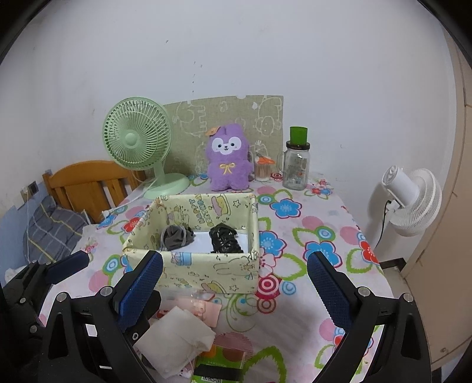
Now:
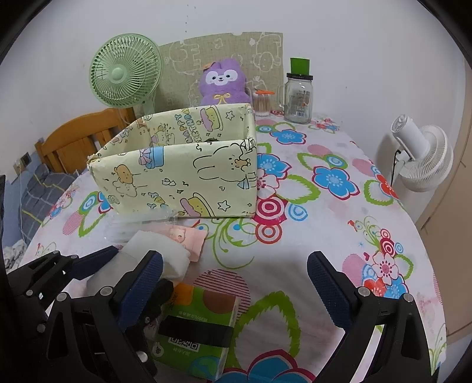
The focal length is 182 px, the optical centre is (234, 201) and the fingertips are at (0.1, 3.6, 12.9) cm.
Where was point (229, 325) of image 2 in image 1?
[239, 368]
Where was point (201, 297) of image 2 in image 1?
[221, 352]
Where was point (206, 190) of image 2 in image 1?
[221, 279]
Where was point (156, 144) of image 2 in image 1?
[174, 226]
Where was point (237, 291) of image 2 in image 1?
[244, 347]
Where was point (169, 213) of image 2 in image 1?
[192, 291]
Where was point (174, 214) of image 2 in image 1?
[196, 291]
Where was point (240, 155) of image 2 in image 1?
[248, 262]
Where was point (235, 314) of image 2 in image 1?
[243, 361]
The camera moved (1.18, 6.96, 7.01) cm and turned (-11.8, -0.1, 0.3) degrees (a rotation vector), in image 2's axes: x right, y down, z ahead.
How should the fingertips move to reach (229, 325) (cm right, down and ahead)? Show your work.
In image 1: (239, 368)
Lens distortion: too large to triangulate
Depth by eye ≈ 11.0 cm
Right of the camera ≈ -0.4 cm
Down from the camera ≈ 9.0 cm
From the fingertips = (right, down, depth) − fingertips = (-0.4, 9.0, 11.0) − (0.1, 3.6, 12.9) = (-0.5, 5.4, -1.9) cm
Would the fingertips close on that exact spot? no
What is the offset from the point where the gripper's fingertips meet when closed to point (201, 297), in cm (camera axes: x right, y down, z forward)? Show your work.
In image 1: (221, 352)
Lens distortion: large, but it has little effect on this depth
Without the rotation = (221, 352) rotated by (11.8, 0.1, -0.3) degrees = (224, 297)
Disparity in x = 224 − 201 = 23 px
Pixels from centre = 224 − 234 = -10 px
Depth = (focal length × move right − pixels from centre × move ahead) ÷ disparity = (182 × 1.18 − (-10) × 7.01) ÷ 23 = (214.76 − (-70.1)) ÷ 23 = 284.86 ÷ 23 = 12.4 cm
Right of the camera ≈ -2.5 cm
Down from the camera ≈ 7.3 cm
From the fingertips = (right, down, depth) − fingertips = (-2.5, 7.3, 12.4) − (0.1, 3.6, 12.9) = (-2.6, 3.7, -0.5) cm
Would the fingertips close on that exact spot? no
